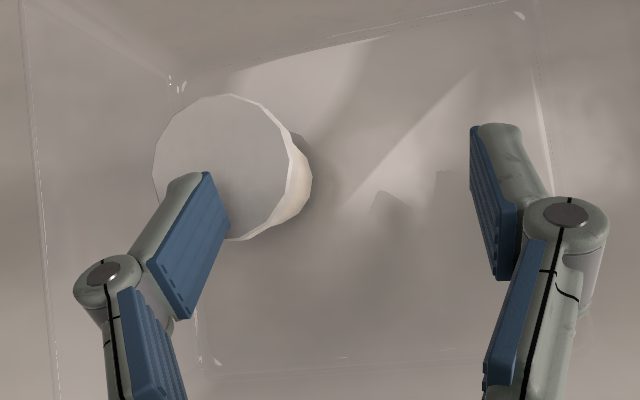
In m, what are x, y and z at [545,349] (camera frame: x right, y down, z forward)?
(0.036, 0.024, 0.065)

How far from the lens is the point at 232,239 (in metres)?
0.144

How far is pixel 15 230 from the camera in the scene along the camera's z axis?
235mm

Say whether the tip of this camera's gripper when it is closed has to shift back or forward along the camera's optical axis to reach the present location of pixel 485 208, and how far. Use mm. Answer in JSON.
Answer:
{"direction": "back", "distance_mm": 25}

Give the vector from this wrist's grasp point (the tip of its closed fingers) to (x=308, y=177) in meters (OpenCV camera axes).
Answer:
(-0.009, -0.008, 0.061)

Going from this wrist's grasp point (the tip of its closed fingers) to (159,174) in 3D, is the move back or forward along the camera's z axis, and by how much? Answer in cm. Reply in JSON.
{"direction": "forward", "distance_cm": 2.2}

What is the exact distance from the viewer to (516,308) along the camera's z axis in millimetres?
67

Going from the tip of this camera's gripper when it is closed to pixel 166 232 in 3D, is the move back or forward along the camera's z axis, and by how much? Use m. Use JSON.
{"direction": "back", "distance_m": 0.020}

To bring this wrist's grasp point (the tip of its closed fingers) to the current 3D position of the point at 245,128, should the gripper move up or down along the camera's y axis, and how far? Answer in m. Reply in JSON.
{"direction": "up", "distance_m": 0.023}

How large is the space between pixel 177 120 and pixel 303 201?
2.69 inches

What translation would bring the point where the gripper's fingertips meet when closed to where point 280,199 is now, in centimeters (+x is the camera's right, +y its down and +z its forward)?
(-1.8, 0.2, 1.4)

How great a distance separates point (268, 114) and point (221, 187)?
0.031 m

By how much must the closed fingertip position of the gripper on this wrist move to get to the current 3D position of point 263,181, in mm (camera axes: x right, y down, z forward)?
(-24, -4, 15)

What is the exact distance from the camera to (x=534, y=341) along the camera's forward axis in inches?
2.44

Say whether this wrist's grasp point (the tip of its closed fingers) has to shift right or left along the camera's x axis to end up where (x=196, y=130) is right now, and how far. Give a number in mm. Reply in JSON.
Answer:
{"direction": "left", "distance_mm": 49}

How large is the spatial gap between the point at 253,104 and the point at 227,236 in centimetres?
4.7

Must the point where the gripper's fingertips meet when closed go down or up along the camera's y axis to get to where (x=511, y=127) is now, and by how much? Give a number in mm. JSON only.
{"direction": "up", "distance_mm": 18}

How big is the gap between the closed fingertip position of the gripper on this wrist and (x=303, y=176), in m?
0.050

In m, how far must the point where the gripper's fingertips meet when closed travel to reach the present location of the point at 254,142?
0.036

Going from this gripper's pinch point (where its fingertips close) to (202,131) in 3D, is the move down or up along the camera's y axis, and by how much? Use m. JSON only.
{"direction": "up", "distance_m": 0.022}
